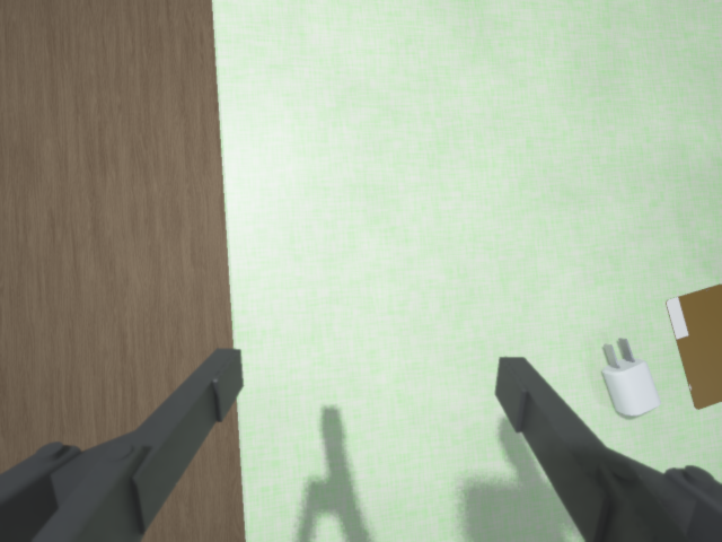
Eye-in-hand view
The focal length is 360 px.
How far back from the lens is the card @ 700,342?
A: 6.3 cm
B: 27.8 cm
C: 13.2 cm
B
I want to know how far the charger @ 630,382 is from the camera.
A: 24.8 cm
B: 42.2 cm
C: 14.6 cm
A
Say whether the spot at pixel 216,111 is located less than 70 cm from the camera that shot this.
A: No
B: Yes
A
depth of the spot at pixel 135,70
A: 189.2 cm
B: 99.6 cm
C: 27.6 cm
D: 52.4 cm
B
